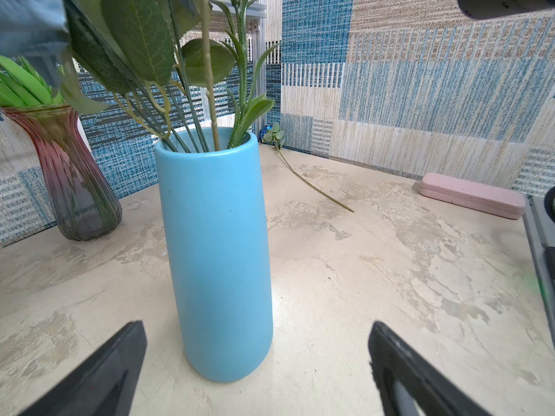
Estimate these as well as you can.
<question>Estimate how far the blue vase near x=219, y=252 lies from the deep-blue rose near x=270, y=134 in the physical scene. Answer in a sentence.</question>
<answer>The real-world distance between the deep-blue rose near x=270, y=134 and the blue vase near x=219, y=252 is approximately 76.5 cm.</answer>
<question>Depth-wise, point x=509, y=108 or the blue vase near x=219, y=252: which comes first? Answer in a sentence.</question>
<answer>Of point x=509, y=108 and the blue vase near x=219, y=252, the shallower in depth is the blue vase near x=219, y=252.</answer>
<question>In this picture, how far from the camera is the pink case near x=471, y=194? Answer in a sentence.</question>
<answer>The image puts the pink case near x=471, y=194 at a depth of 51.0 cm.</answer>
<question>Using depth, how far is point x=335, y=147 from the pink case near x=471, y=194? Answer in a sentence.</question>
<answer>Measured point to point, point x=335, y=147 and the pink case near x=471, y=194 are 37.1 cm apart.</answer>
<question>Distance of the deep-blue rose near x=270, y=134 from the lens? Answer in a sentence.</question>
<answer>The image puts the deep-blue rose near x=270, y=134 at a depth of 87.1 cm.</answer>
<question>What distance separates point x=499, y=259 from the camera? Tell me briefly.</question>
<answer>The camera is separated from point x=499, y=259 by 39.9 cm.</answer>
